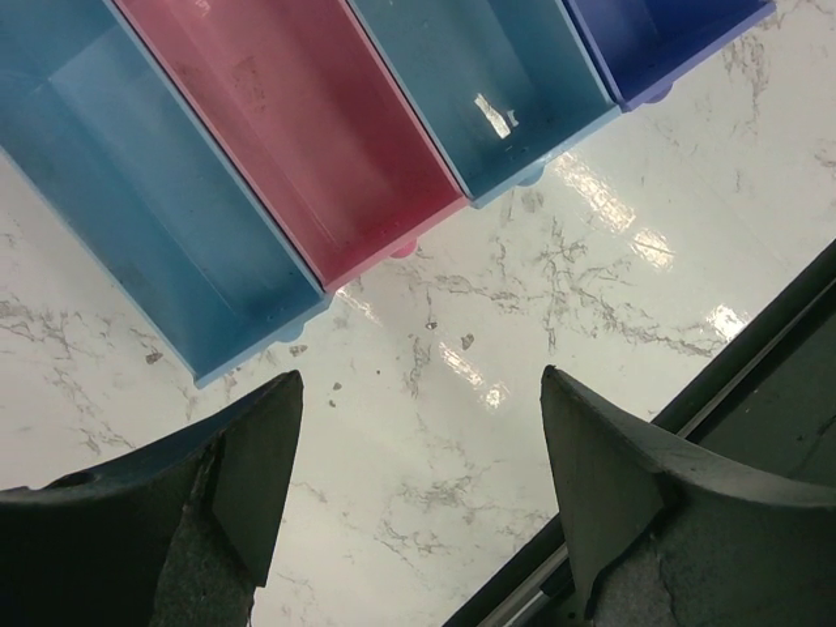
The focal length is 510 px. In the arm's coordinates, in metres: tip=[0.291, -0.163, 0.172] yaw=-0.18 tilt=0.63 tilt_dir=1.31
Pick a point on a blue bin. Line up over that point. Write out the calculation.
Blue bin: at (102, 136)
Going straight down, the gripper lands at: (407, 279)
Gap right in the picture: about -0.160 m
Gap up in the picture: about 0.081 m
Picture right, in the arm's axes = (cos(yaw), sin(yaw)) = (cos(-0.18), sin(-0.18)) = (0.984, -0.179)
Picture up, in the arm's axes = (-sin(yaw), cos(yaw)) = (0.179, 0.984)
Move = gap right * picture right + gap up * picture up = -0.160 * (0.984, -0.179) + 0.081 * (0.179, 0.984) = (-0.143, 0.108) m
Goal = tip + move = (0.291, -0.163) + (-0.143, 0.108) = (0.148, -0.055) m
Length of the move = sqrt((-0.143)^2 + 0.108^2) = 0.179 m
Lined up already (within 0.02 m)? 0.179 >= 0.02, so no
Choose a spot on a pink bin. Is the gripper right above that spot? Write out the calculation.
Pink bin: at (285, 79)
Going straight down, the gripper lands at: (407, 279)
Gap right in the picture: about -0.063 m
Gap up in the picture: about 0.110 m
Picture right, in the arm's axes = (cos(yaw), sin(yaw)) = (cos(-0.18), sin(-0.18)) = (0.984, -0.179)
Picture up, in the arm's axes = (-sin(yaw), cos(yaw)) = (0.179, 0.984)
Move = gap right * picture right + gap up * picture up = -0.063 * (0.984, -0.179) + 0.110 * (0.179, 0.984) = (-0.042, 0.120) m
Goal = tip + move = (0.291, -0.163) + (-0.042, 0.120) = (0.249, -0.043) m
Length of the move = sqrt((-0.042)^2 + 0.120^2) = 0.127 m
Lined up (within 0.02 m)? 0.127 >= 0.02, so no
